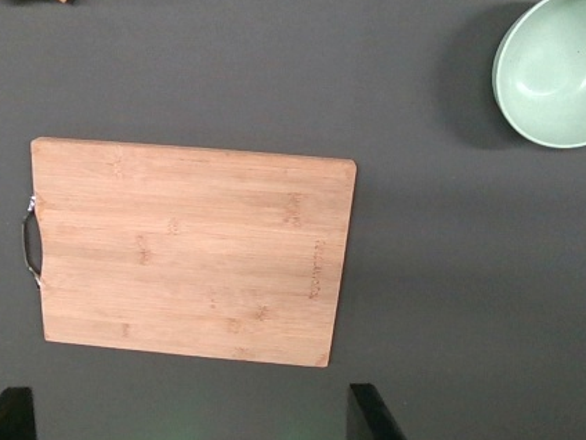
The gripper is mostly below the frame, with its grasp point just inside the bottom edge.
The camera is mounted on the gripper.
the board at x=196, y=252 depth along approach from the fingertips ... 40.8 cm.
